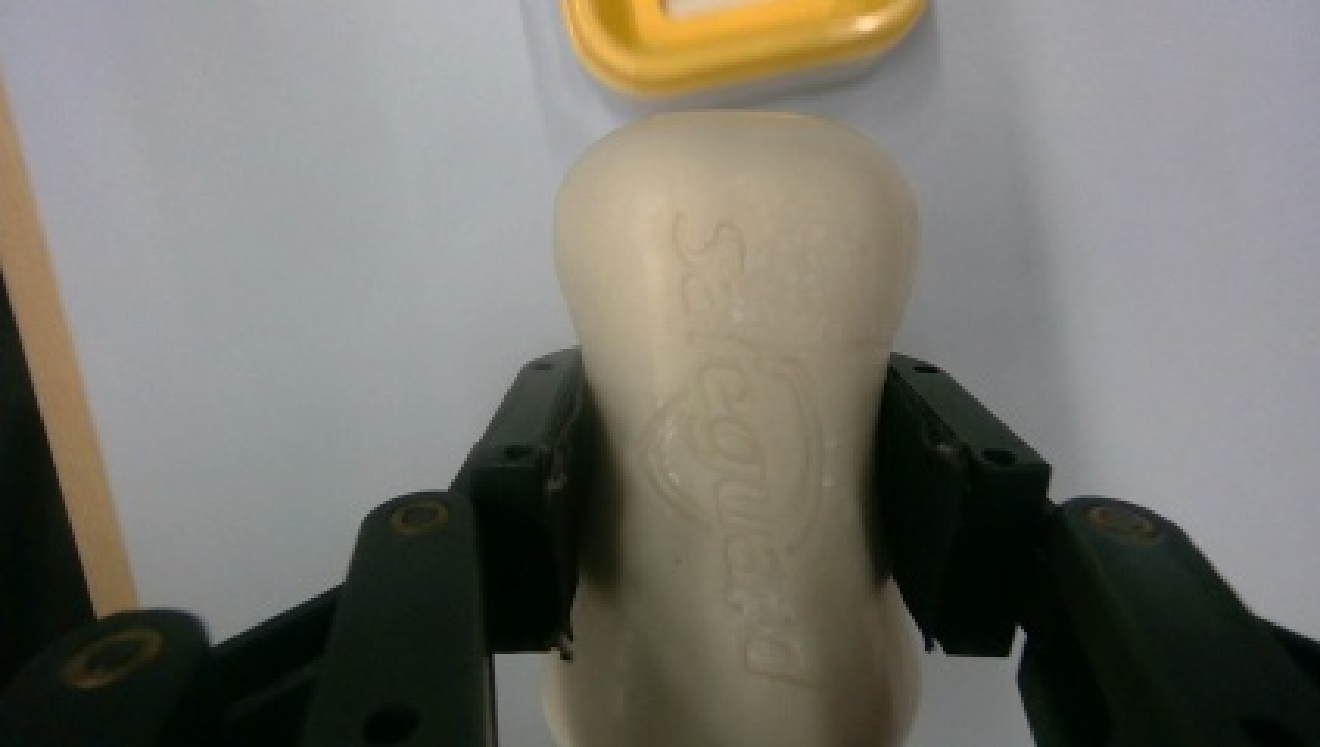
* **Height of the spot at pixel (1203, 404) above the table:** 0 inches
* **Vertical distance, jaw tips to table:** 4 inches
